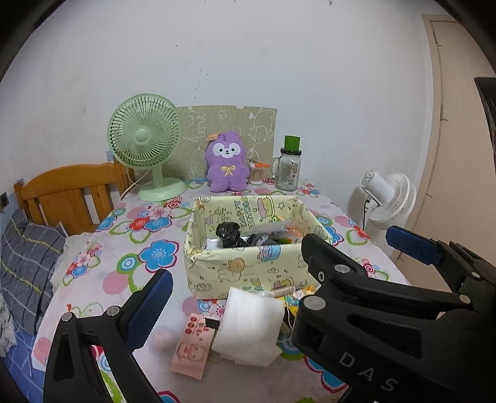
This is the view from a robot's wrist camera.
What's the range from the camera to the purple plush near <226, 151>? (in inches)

23.4 in

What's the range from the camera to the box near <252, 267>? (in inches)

9.0 in

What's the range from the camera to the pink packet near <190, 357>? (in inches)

6.8 in

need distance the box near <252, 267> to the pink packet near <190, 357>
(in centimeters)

13.9 cm

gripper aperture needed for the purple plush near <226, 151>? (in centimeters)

12.0 cm

